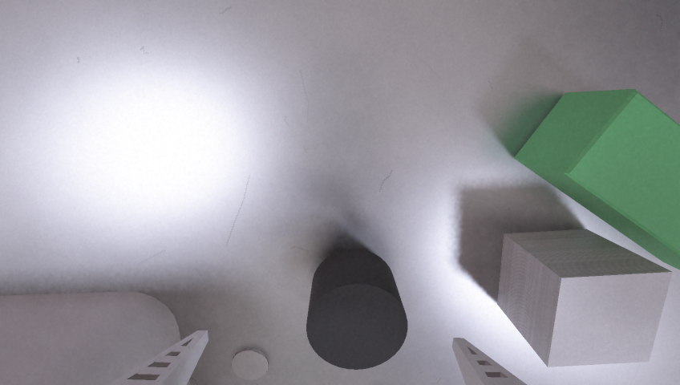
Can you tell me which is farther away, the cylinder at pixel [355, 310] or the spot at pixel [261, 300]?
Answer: spot at pixel [261, 300]
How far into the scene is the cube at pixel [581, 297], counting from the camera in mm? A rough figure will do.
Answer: 118
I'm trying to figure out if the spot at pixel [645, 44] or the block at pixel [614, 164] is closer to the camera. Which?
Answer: block at pixel [614, 164]
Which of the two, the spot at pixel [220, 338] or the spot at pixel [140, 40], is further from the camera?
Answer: spot at pixel [220, 338]
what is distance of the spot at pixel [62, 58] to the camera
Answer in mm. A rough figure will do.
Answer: 132
